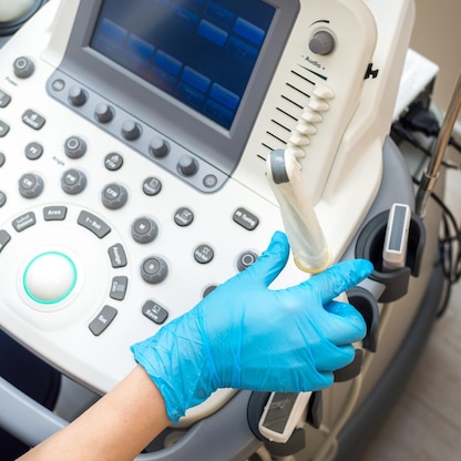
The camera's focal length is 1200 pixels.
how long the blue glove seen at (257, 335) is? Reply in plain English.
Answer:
close to 8.6 inches
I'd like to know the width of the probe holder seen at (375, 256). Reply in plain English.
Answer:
Somewhere near 2.6 inches.
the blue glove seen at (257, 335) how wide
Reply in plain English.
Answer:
Approximately 4.3 inches.
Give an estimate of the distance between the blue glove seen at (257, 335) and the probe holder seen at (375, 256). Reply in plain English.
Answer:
It comes to 6.4 inches.
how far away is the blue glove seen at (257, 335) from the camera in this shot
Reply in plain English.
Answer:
It's 42.1 inches away.
